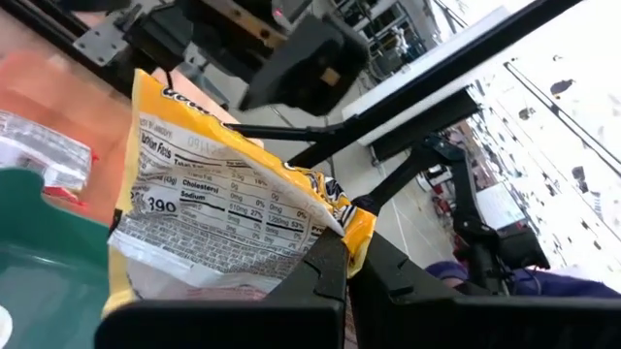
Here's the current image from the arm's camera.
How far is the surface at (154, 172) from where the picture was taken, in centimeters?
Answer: 11 cm.
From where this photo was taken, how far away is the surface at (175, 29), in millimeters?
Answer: 504 mm.
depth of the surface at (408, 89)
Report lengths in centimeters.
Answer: 59 cm.
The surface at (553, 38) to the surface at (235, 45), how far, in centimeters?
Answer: 495 cm.
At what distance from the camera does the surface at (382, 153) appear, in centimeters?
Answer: 514 cm.
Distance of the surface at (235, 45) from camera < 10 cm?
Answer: No.
